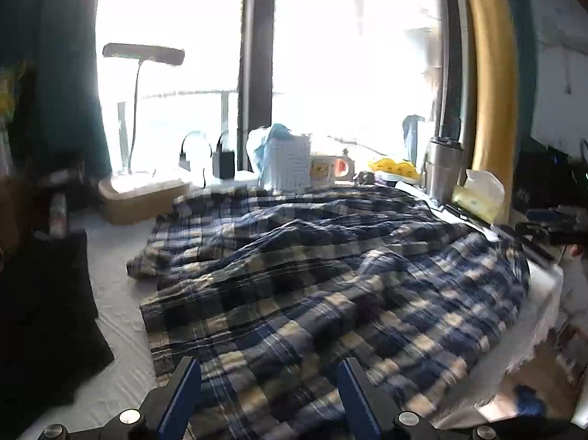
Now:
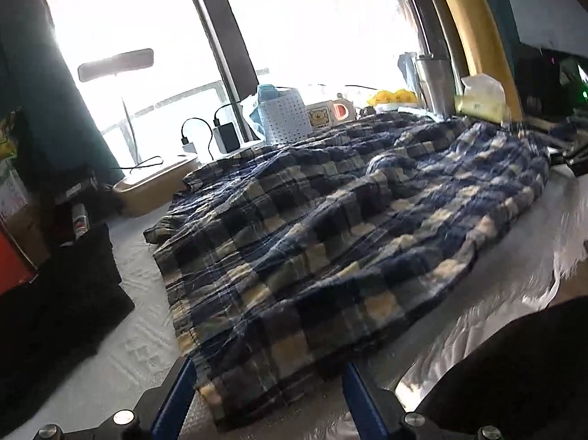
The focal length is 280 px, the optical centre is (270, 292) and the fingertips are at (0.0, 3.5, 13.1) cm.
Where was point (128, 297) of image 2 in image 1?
[106, 343]
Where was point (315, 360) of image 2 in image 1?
out of view
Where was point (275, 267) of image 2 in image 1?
[273, 374]
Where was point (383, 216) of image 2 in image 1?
[372, 328]
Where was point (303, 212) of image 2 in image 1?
[297, 299]
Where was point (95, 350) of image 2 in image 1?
[71, 397]
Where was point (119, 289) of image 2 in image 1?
[96, 327]
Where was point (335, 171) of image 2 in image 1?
[332, 255]
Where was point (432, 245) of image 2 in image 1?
[411, 375]
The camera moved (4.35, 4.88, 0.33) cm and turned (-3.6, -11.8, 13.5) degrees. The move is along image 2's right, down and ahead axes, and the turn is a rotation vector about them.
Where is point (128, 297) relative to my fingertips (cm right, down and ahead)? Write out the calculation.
Match in image 1: (106, 343)
Lens distortion: large, but it mostly cancels out here
With the camera's turn undone = (106, 343) rotated by (3.6, 11.8, -13.5) degrees = (189, 348)
Shift in x = 189 - 128 = 61 px
Pixels from centre = 189 - 270 = -81 px
Depth = (focal length * move right - pixels from centre * move ahead) / shift = (280 * 4.35 - (-81) * 0.33) / 61 = (1218 - (-26.73)) / 61 = 1244.73 / 61 = 20.4 cm
Right of the camera ~ -11.4 cm
Down from the camera ~ 0.4 cm
Offset = (right, down, depth) - fingertips = (-11.4, 0.4, 20.4) - (0.0, 3.5, 13.1) = (-11.4, -3.1, 7.3) cm
Between the fingers? no
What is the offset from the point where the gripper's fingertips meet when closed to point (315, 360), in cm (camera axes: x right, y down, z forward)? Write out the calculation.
Match in image 1: out of view, so can't triangulate
Depth ~ 11.2 cm
Right of the camera = (x - centre x) * depth / focal length = (315 - 270) * 11.2 / 280 = 1.8 cm
Down from the camera = (y - centre y) * depth / focal length = (360 - 292) * 11.2 / 280 = 2.7 cm
Offset = (right, down, depth) - fingertips = (1.8, 2.7, 11.2) - (0.0, 3.5, 13.1) = (1.8, -0.8, -1.9) cm
Between the fingers? maybe
